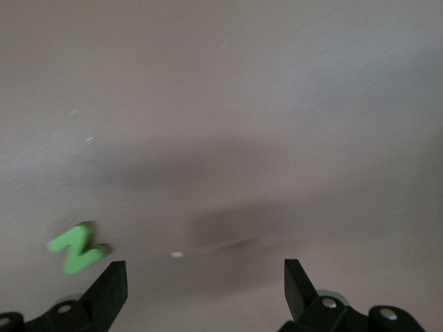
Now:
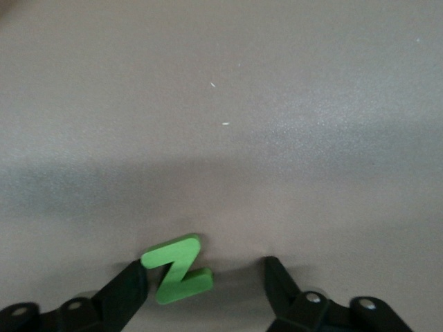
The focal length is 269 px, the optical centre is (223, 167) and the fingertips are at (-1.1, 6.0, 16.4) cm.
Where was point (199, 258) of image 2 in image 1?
[93, 239]
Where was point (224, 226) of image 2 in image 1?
[105, 214]
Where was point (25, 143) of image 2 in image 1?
out of view
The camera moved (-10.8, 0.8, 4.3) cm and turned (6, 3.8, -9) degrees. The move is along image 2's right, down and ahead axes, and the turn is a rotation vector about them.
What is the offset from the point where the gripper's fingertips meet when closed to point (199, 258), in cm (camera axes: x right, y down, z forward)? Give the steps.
In image 1: (93, 239)
Lens distortion: small
Corrected for the turn = (93, 239) rotated by (-6, -3.8, 9) degrees = (53, 249)
Parallax in x = 53 - 199 = -146 px
Pixels from centre = 53 - 223 = -170 px
Depth = (focal length * move right - pixels from centre * move ahead) / parallax = (269 * (-10.8) - (-170) * 4.3) / (-146) = (-2905.2 - (-731)) / (-146) = -2174.2 / (-146) = 14.9 cm
Right of the camera = (x - centre x) * depth / focal length = (199 - 223) * 14.9 / 269 = -1.3 cm
Down from the camera = (y - centre y) * depth / focal length = (258 - 167) * 14.9 / 269 = 5.0 cm
From the fingertips = (right, down, depth) - fingertips = (-1.3, 5.0, 14.9) - (-1.1, 6.0, 16.4) = (-0.2, -1.0, -1.5) cm
Between the fingers? maybe
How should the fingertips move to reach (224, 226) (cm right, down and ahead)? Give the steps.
In image 1: (105, 214)
Lens distortion: small
Corrected for the turn = (105, 214) rotated by (-6, -3.8, 9) degrees = (72, 224)
Parallax in x = 72 - 224 = -152 px
Pixels from centre = 72 - 223 = -151 px
Depth = (focal length * move right - pixels from centre * move ahead) / parallax = (269 * (-10.8) - (-151) * 4.3) / (-152) = (-2905.2 - (-649.3)) / (-152) = -2255.9 / (-152) = 14.8 cm
Right of the camera = (x - centre x) * depth / focal length = (224 - 223) * 14.8 / 269 = 0.1 cm
Down from the camera = (y - centre y) * depth / focal length = (226 - 167) * 14.8 / 269 = 3.2 cm
From the fingertips = (right, down, depth) - fingertips = (0.1, 3.2, 14.8) - (-1.1, 6.0, 16.4) = (1.2, -2.8, -1.6) cm
Between the fingers? no
